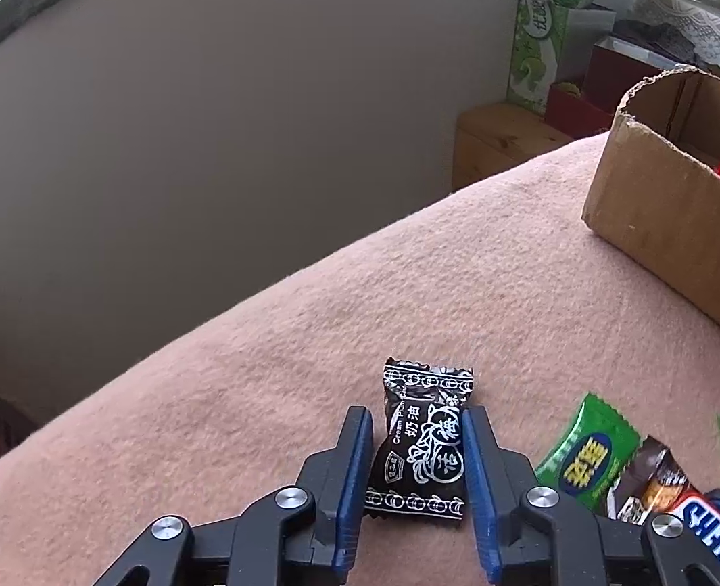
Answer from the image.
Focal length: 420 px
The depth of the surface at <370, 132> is 0.67 meters.
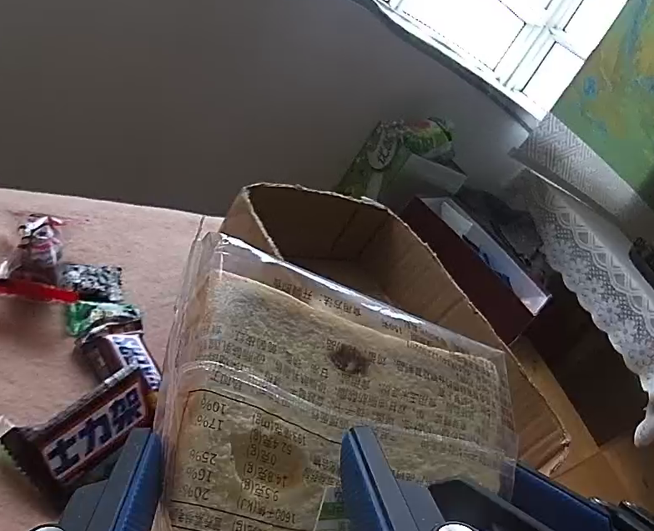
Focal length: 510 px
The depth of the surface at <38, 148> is 0.70 meters.
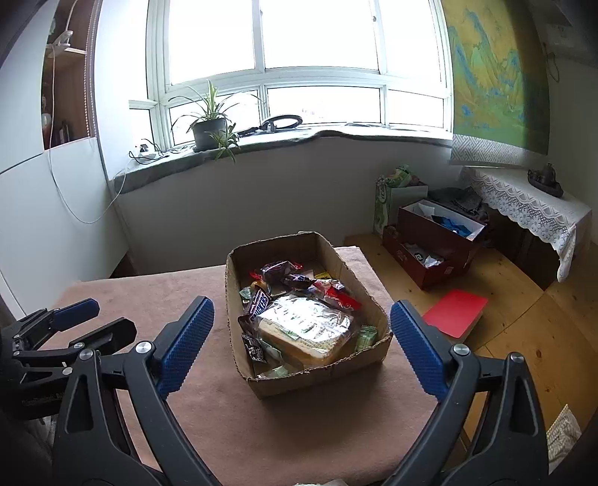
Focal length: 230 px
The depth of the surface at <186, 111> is 1.27 meters.
